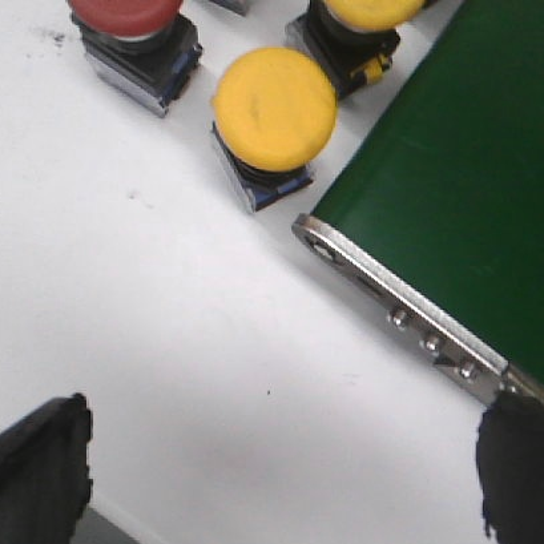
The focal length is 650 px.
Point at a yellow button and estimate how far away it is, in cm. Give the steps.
Pixel: (275, 96)
Endpoints: (231, 65), (317, 152)
Size in the image = √((317 - 231)² + (152 - 65)²) = 122 px
Actual size ≈ 3.7 cm
Distance = focal length × actual size / size in the image = 650 × 3.7 / 122 = 19.7 cm
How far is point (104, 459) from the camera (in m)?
0.262
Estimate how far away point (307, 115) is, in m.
0.203
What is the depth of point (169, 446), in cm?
26.5
